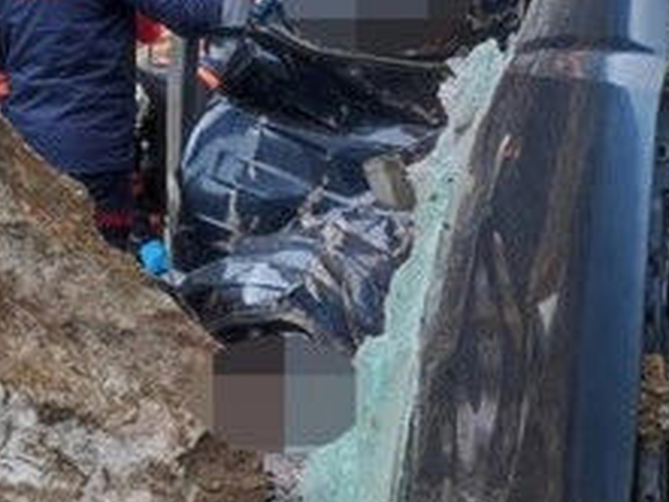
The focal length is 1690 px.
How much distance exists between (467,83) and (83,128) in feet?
5.90

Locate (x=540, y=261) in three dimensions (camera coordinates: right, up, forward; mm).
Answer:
(281, -15, 2313)

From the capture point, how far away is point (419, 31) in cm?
426

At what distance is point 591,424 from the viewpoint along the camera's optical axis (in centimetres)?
220

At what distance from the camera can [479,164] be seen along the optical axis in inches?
103

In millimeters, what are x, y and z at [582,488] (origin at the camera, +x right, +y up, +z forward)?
(325, -311, 2214)

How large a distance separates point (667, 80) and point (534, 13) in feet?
1.26

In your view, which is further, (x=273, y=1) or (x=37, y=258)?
(x=273, y=1)

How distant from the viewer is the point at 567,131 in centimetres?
230

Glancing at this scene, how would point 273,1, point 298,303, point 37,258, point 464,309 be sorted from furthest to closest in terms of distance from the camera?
point 273,1
point 298,303
point 37,258
point 464,309

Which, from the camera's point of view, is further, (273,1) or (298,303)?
(273,1)

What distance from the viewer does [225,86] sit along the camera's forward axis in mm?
4709

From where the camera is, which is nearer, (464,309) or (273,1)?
(464,309)

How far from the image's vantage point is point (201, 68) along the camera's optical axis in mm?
4884

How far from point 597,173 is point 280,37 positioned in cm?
240

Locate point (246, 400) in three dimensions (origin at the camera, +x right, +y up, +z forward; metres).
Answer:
(-0.17, -0.29, 3.30)

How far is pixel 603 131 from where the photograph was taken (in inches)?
88.0

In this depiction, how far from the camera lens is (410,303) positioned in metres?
2.97

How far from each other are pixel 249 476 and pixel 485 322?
919 mm

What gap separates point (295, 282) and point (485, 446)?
57.9 inches

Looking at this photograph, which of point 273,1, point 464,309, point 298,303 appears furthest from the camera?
point 273,1

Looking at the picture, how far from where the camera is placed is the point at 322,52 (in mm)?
4451

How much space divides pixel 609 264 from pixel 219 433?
1241 millimetres
